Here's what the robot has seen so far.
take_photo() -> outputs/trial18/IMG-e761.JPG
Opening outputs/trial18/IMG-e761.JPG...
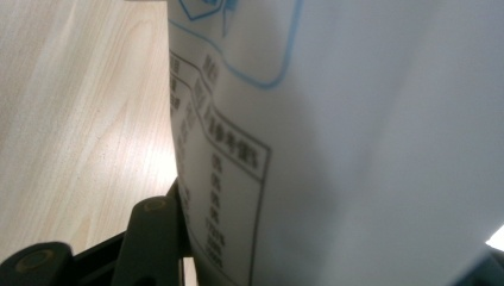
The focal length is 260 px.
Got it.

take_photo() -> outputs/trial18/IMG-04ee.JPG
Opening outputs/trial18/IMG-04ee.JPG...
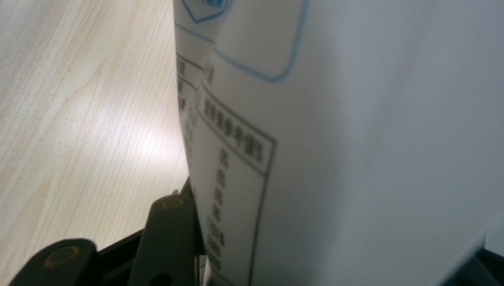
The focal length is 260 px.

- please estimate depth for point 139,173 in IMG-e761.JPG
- Maybe 0.227 metres.
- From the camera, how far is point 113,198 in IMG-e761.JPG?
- 0.199 metres, roughly.
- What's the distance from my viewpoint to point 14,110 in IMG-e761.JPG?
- Somewhere near 0.120 metres.
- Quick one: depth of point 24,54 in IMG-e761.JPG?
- Close to 0.121 metres.
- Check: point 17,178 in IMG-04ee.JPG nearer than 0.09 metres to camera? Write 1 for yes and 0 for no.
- 0
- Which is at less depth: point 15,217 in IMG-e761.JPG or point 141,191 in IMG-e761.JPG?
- It looks like point 15,217 in IMG-e761.JPG is nearer.
